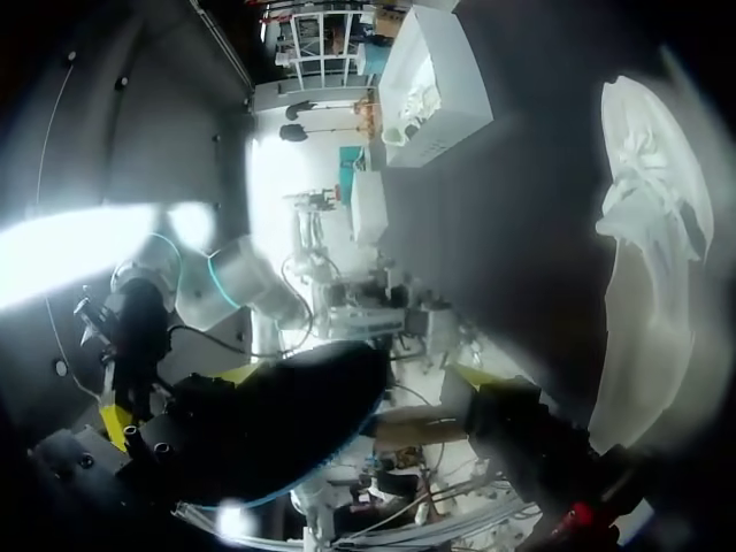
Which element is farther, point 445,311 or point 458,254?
point 445,311

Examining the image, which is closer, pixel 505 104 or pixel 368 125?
pixel 505 104

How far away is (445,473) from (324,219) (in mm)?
4514

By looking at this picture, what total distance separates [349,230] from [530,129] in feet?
14.192

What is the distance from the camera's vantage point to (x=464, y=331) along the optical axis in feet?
6.250

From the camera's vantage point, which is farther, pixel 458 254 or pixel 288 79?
pixel 288 79

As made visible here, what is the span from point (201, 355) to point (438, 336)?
317.2 centimetres

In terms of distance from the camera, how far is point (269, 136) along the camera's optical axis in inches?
156.48

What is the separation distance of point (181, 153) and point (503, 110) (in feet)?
12.610

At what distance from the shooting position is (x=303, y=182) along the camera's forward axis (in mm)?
4199

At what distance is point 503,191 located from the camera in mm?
321

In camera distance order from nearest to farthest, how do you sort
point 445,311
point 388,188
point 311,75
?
1. point 388,188
2. point 445,311
3. point 311,75

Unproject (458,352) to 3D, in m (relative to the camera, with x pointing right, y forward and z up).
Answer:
(0.913, 2.050, -0.681)

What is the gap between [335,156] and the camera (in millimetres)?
4198

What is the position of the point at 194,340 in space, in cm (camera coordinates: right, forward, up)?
(-230.3, 275.4, -86.6)

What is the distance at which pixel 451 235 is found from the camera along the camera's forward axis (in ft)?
1.747

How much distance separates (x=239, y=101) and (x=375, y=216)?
15.840ft

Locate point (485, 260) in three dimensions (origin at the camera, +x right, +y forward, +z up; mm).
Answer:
(232, 403, 34)

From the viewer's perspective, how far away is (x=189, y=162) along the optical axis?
268.3 centimetres

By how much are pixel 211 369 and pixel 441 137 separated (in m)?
4.006

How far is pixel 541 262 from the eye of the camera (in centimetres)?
26.2

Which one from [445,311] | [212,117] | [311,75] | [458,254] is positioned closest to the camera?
[458,254]

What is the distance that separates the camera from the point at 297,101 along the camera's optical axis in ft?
12.724
